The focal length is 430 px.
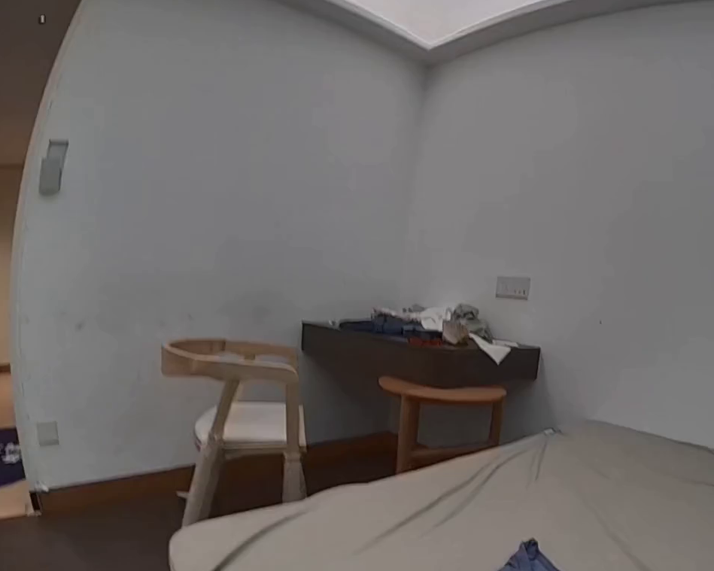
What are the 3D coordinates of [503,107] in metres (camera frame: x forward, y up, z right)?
(1.976, 0.917, 0.659)

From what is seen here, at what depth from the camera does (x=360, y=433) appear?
7.422ft

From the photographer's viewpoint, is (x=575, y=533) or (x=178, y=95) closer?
(x=575, y=533)

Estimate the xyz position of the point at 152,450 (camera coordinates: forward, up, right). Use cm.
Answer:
(167.5, -63.5, -92.6)

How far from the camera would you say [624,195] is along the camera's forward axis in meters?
1.422

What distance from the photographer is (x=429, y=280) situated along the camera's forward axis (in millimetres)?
2250

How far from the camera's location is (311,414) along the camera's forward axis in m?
2.110

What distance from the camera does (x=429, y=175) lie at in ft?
7.707

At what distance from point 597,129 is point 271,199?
144.0cm

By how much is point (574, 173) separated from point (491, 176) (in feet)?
1.463

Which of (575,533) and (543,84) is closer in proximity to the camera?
(575,533)

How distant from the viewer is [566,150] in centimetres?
166.3

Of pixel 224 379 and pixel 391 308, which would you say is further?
pixel 391 308

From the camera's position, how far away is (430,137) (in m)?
2.383

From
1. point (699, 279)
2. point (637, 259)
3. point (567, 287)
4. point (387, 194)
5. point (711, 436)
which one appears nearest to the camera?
point (711, 436)

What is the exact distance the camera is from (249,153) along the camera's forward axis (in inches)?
76.08

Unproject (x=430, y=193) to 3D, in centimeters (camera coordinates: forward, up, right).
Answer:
(232.3, 50.9, 37.9)

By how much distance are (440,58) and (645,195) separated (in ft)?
5.123

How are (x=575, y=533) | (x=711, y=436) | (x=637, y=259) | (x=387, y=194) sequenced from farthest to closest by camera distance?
1. (x=387, y=194)
2. (x=637, y=259)
3. (x=711, y=436)
4. (x=575, y=533)

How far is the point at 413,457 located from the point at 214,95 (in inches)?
67.90

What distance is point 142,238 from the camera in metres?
1.684

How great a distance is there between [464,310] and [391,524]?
1313 millimetres

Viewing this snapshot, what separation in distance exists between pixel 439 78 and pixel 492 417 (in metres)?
2.000
